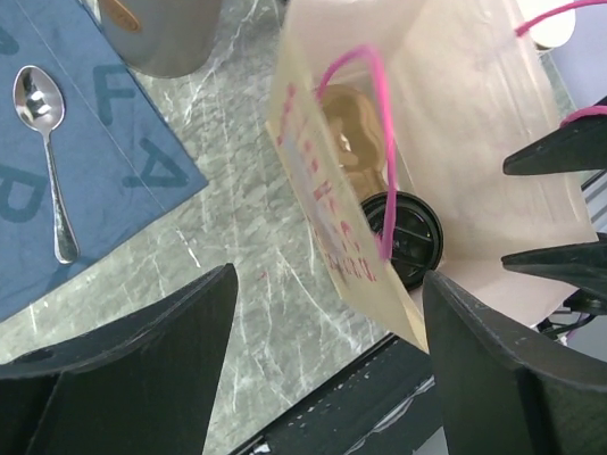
the black lid seen at (417,236) along-axis offset from the gripper tips = 159 millimetres
fingertip-to-spoon seen at (38,97) distance = 374 millimetres
gap fingertips the bag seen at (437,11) = 243 millimetres
hand lateral shift for the black lid seen at (417,236) = right: 66 millimetres
